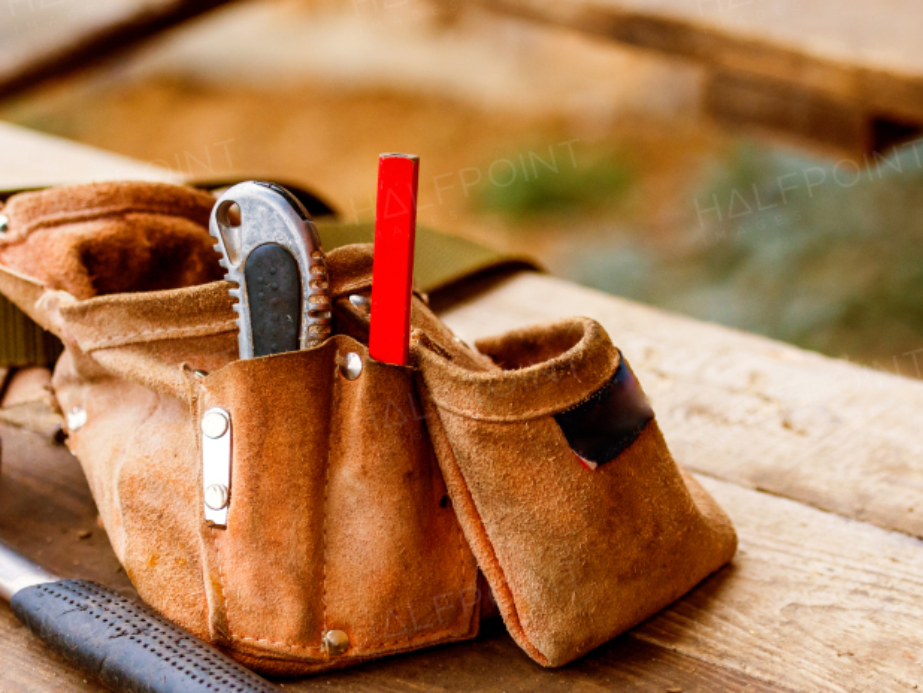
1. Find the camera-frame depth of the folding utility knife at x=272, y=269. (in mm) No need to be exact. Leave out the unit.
921
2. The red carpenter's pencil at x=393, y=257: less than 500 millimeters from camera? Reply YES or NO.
NO
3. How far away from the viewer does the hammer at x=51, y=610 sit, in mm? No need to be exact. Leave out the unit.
954
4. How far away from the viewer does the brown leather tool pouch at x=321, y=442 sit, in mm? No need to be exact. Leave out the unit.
943
